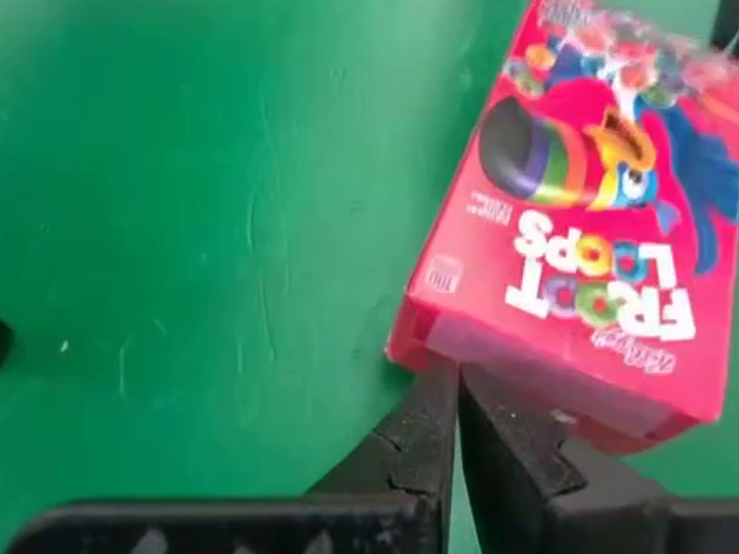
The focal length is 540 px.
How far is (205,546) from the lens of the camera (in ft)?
0.119

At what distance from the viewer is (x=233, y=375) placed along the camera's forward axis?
0.144 metres

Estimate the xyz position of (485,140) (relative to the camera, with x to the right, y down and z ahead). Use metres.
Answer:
(0.028, -0.033, 0.128)

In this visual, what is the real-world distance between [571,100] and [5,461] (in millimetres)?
164

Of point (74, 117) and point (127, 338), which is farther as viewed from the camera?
point (74, 117)

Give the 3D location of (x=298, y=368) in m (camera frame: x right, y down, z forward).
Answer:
(-0.019, 0.025, 0.146)

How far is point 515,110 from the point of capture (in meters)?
0.134

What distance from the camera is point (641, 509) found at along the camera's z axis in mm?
37

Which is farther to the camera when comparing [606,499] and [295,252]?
[295,252]

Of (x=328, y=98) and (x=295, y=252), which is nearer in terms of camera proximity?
(x=295, y=252)

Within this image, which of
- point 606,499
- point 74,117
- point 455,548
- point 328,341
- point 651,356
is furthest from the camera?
point 74,117

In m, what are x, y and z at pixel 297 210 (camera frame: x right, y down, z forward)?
(-0.022, -0.020, 0.168)

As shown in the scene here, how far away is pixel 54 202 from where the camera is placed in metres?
0.162

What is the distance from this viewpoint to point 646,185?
127mm

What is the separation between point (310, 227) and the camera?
0.166 metres

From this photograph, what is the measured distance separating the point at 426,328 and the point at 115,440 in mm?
82

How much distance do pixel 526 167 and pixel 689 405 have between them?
0.206ft

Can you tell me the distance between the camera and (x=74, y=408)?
13.7 centimetres

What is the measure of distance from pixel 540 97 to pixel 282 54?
10.2 cm

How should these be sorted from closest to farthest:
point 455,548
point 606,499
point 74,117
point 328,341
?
point 606,499
point 455,548
point 328,341
point 74,117

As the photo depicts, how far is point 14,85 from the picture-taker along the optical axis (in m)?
0.179

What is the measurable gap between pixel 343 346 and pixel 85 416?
0.066 metres
